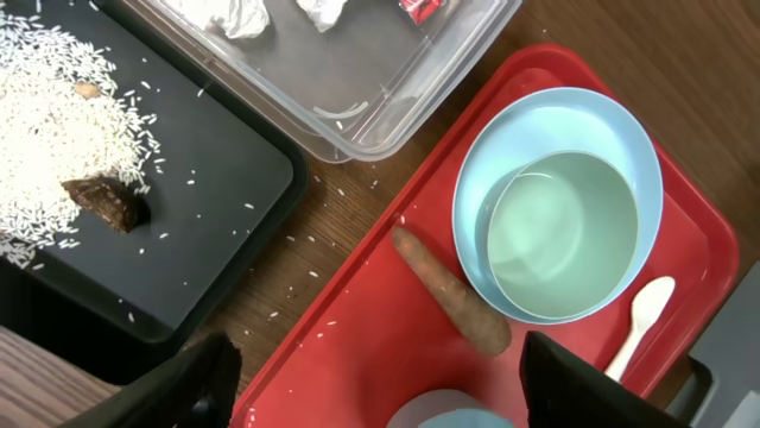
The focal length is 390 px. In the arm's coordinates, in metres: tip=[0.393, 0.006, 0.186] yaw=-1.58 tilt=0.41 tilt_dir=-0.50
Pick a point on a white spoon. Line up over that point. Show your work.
White spoon: at (643, 321)
Spot straight below the gripper: (326, 234)
Error right in the picture ≈ 0.278 m
Error up in the picture ≈ -0.084 m
Picture right, in the arm's axes = (cos(yaw), sin(yaw)) = (cos(-1.58), sin(-1.58)) = (-0.009, -1.000)
Picture up, in the arm's axes = (-sin(yaw), cos(yaw)) = (1.000, -0.009)
Move = error right × picture right + error up × picture up = 0.278 × (-0.009, -1.000) + (-0.084) × (1.000, -0.009) = (-0.087, -0.277) m
Target = tip + move = (0.393, 0.006) + (-0.087, -0.277) = (0.306, -0.271) m
Distance to move = √((-0.087)² + (-0.277)²) = 0.290 m
Lined up before moving (within 0.02 m)? 0.290 ≥ 0.02, so no
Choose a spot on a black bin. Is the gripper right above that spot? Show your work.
Black bin: at (226, 203)
Spot straight below the gripper: (326, 234)
Error right in the picture ≈ -0.070 m
Error up in the picture ≈ 0.023 m
Picture right, in the arm's axes = (cos(yaw), sin(yaw)) = (cos(-1.58), sin(-1.58)) = (-0.009, -1.000)
Picture up, in the arm's axes = (-sin(yaw), cos(yaw)) = (1.000, -0.009)
Move = error right × picture right + error up × picture up = -0.070 × (-0.009, -1.000) + 0.023 × (1.000, -0.009) = (0.024, 0.070) m
Target = tip + move = (0.393, 0.006) + (0.024, 0.070) = (0.417, 0.076) m
Distance to move = √(0.024² + 0.070²) = 0.074 m
Lined up (within 0.02 m)? 0.074 ≥ 0.02, so no
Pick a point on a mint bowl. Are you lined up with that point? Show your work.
Mint bowl: at (559, 232)
Spot straight below the gripper: (326, 234)
Error right in the picture ≈ 0.192 m
Error up in the picture ≈ -0.002 m
Picture right, in the arm's axes = (cos(yaw), sin(yaw)) = (cos(-1.58), sin(-1.58)) = (-0.009, -1.000)
Picture up, in the arm's axes = (-sin(yaw), cos(yaw)) = (1.000, -0.009)
Move = error right × picture right + error up × picture up = 0.192 × (-0.009, -1.000) + (-0.002) × (1.000, -0.009) = (-0.004, -0.192) m
Target = tip + move = (0.393, 0.006) + (-0.004, -0.192) = (0.389, -0.186) m
Distance to move = √((-0.004)² + (-0.192)²) = 0.192 m
Lined up (within 0.02 m)? 0.192 ≥ 0.02, so no
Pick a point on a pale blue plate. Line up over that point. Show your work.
Pale blue plate: at (476, 195)
Spot straight below the gripper: (326, 234)
Error right in the picture ≈ 0.116 m
Error up in the picture ≈ 0.028 m
Picture right, in the arm's axes = (cos(yaw), sin(yaw)) = (cos(-1.58), sin(-1.58)) = (-0.009, -1.000)
Picture up, in the arm's axes = (-sin(yaw), cos(yaw)) = (1.000, -0.009)
Move = error right × picture right + error up × picture up = 0.116 × (-0.009, -1.000) + 0.028 × (1.000, -0.009) = (0.027, -0.116) m
Target = tip + move = (0.393, 0.006) + (0.027, -0.116) = (0.420, -0.110) m
Distance to move = √(0.027² + (-0.116)²) = 0.119 m
Lined up before moving (within 0.02 m)? 0.119 ≥ 0.02, so no
